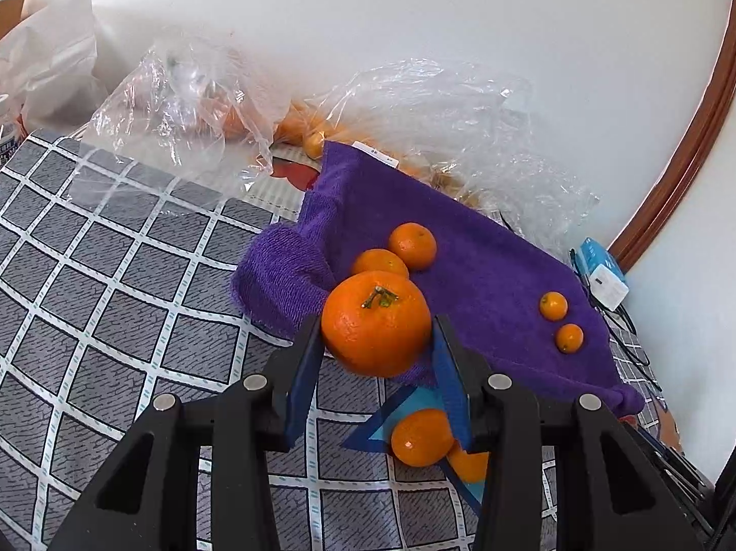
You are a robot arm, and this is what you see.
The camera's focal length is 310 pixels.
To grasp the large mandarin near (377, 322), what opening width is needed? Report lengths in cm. It measures about 3.9 cm.
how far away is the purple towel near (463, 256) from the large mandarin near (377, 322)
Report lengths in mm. Roughly 240 mm.
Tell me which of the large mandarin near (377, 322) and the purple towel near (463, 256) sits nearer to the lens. Should be the large mandarin.
